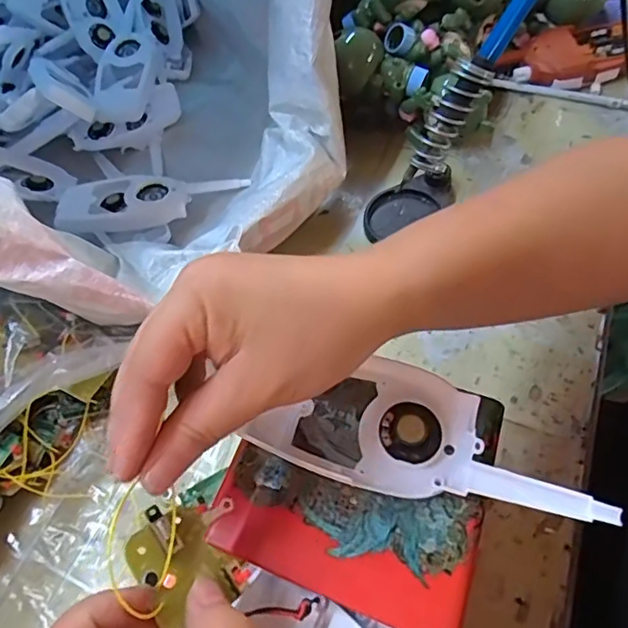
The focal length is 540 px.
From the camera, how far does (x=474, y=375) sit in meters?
0.380

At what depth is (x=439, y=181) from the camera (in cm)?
45.6

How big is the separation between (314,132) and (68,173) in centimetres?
25.8

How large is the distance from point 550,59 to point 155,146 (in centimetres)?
39.1

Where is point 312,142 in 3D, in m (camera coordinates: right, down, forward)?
(-0.001, -0.139, 0.424)

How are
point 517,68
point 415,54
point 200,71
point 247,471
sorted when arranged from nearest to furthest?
point 247,471 < point 415,54 < point 517,68 < point 200,71

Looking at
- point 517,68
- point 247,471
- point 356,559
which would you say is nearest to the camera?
point 356,559

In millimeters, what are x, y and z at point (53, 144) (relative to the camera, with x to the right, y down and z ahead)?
(-261, -172, 528)

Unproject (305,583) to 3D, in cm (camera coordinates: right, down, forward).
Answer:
(-0.3, 11.3, 24.7)

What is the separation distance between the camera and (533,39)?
0.512m

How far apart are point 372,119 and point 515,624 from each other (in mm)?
401

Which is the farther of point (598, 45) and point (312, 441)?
point (598, 45)

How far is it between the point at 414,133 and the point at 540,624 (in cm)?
37.7

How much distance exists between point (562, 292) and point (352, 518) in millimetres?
152

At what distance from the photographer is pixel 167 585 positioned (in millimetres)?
217

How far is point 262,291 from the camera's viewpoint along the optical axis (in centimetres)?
19.9

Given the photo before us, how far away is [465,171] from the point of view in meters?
0.478

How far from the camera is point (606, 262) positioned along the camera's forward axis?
276mm

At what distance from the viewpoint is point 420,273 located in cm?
22.0

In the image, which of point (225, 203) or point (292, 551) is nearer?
point (292, 551)

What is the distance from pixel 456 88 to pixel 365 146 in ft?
0.471

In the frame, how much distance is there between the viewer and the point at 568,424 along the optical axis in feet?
1.160
